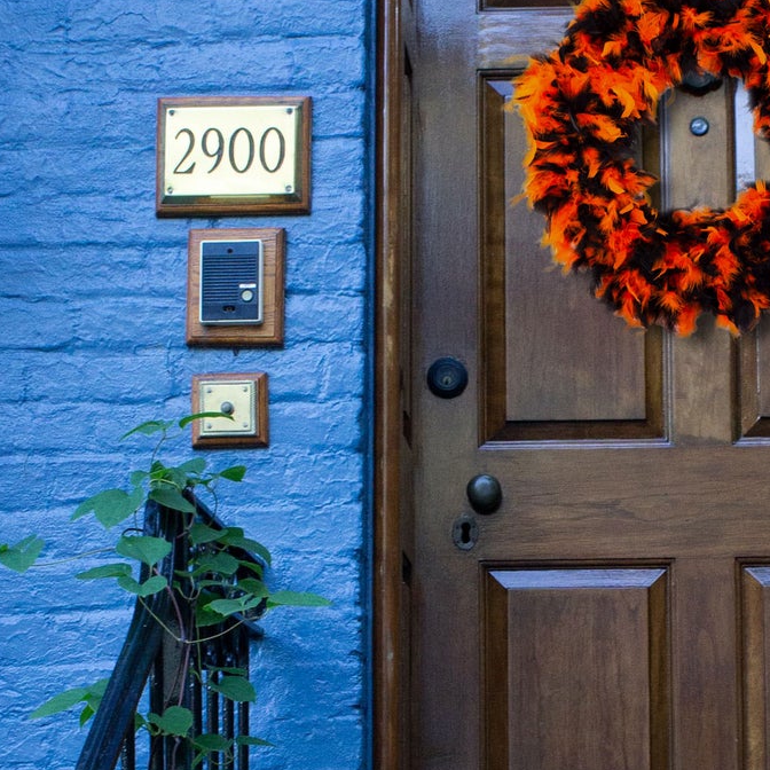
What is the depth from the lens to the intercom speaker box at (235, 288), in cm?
343.4
